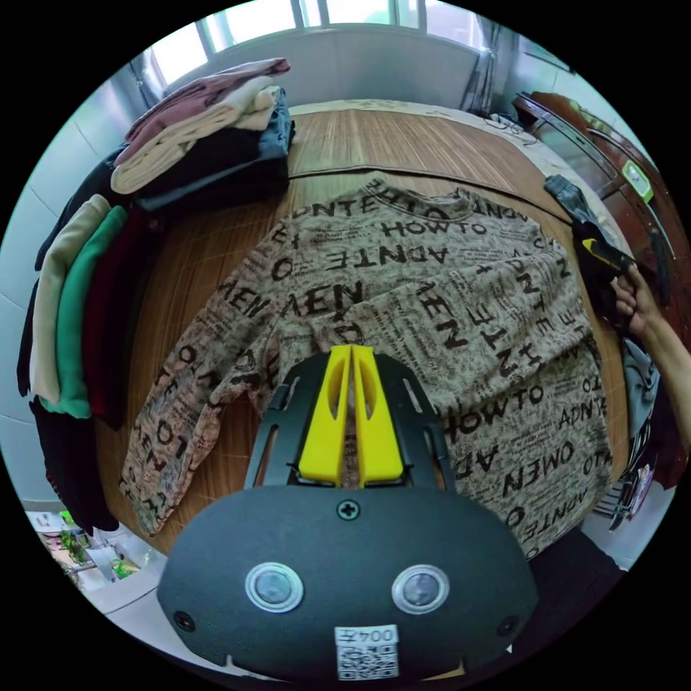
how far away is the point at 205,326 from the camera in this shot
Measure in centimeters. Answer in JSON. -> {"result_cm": 25.0}
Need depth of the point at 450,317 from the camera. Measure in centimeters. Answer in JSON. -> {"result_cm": 24.7}
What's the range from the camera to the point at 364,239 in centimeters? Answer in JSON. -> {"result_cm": 27.9}
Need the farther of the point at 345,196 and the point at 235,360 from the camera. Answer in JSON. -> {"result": "point at 345,196"}
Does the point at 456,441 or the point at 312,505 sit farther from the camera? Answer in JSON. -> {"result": "point at 456,441"}
